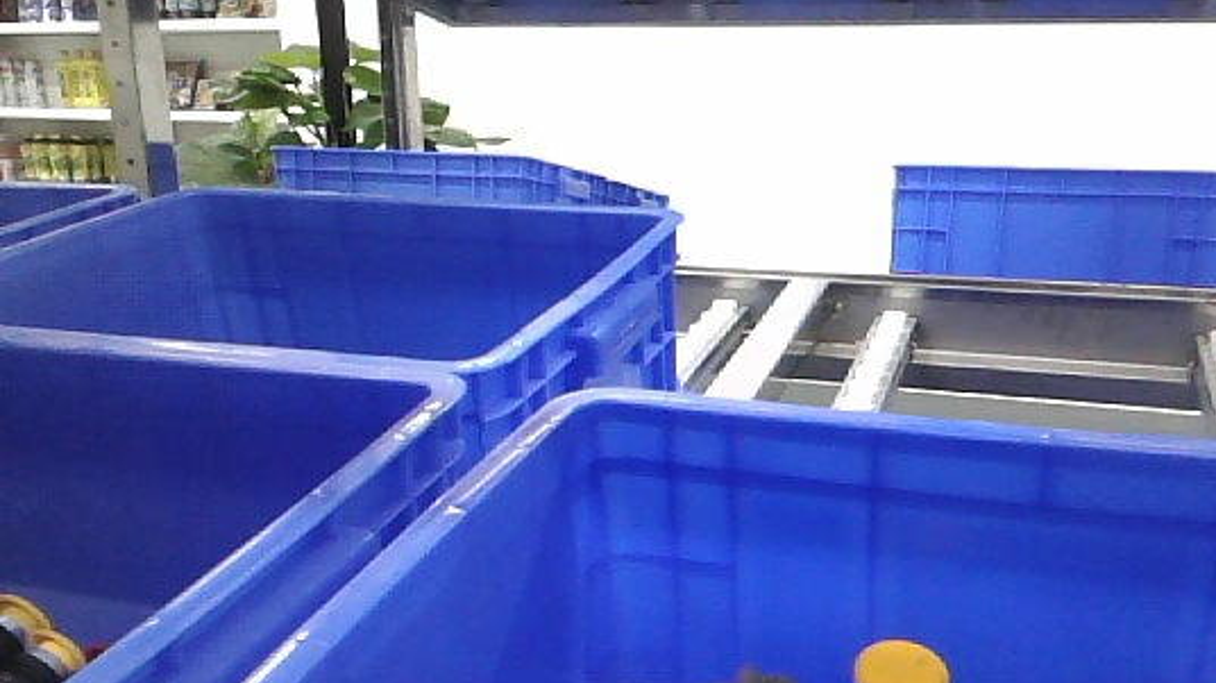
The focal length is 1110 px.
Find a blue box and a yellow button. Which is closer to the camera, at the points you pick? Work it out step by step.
Blue box: at (965, 221), depth ~ 119.9 cm
Yellow button: at (904, 679), depth ~ 43.2 cm
Depths: 43.2 < 119.9
Closer: yellow button
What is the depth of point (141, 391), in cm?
54.6
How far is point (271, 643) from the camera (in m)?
0.369
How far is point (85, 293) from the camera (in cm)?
81.4
